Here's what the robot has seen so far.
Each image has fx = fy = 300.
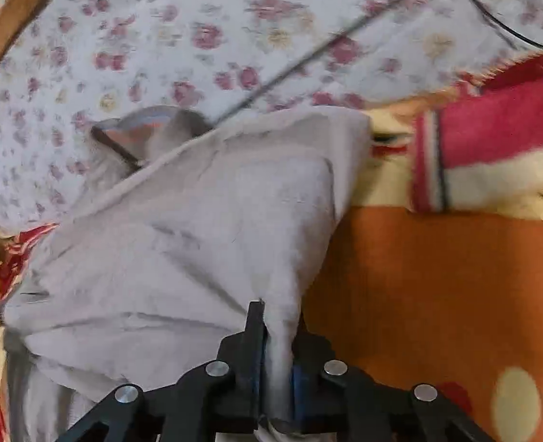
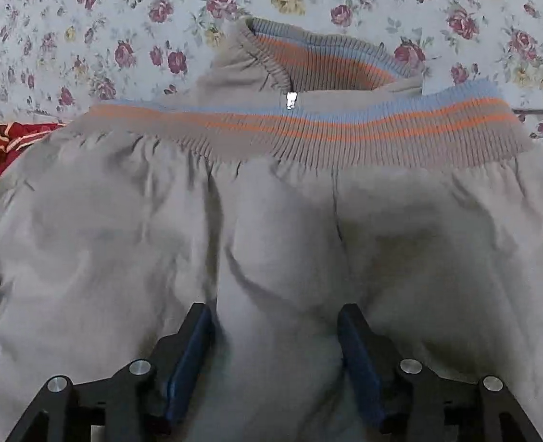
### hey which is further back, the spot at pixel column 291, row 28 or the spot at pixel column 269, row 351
The spot at pixel column 291, row 28.

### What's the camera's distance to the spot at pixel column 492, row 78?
167 mm.

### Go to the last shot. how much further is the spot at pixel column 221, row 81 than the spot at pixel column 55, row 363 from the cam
106 mm.

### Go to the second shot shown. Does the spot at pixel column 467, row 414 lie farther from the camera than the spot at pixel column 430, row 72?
Nope.

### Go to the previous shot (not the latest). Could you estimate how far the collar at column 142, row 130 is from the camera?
265 mm.

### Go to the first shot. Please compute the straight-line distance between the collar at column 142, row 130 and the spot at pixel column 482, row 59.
332 mm.

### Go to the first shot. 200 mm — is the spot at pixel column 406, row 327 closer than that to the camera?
Yep.

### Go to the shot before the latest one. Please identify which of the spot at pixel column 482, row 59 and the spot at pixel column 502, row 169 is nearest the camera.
The spot at pixel column 502, row 169.

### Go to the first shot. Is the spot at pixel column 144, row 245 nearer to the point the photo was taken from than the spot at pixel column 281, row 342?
Nope.

